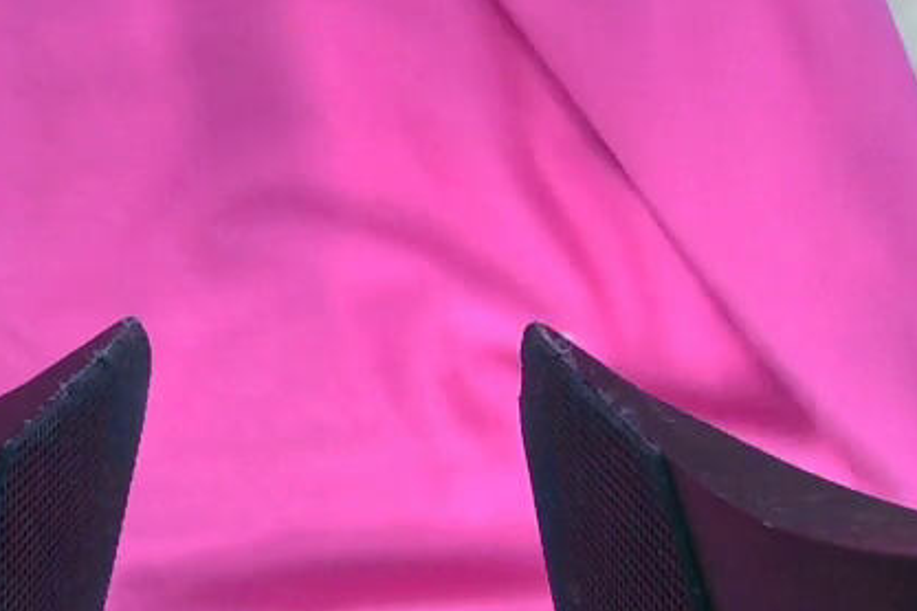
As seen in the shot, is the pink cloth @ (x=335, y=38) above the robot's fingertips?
Yes.

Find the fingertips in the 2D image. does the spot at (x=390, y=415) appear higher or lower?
In the 2D image, the spot at (x=390, y=415) appears lower than the fingertips.

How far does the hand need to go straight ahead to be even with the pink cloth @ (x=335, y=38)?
10.0 centimetres in the pointing direction.

